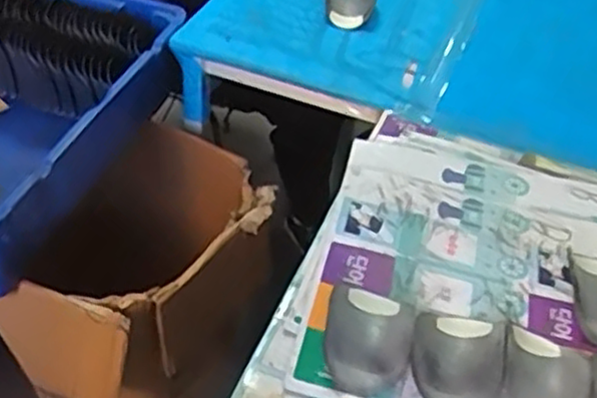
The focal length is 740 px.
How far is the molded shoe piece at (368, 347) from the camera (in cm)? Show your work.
Edges: (367, 290), (367, 397)
Real size ≈ 12.5 cm
Apparent size = 397 − 290 = 107 px
Depth = focal length × real size ÷ apparent size = 740 × 12.5 ÷ 107 = 86.4 cm
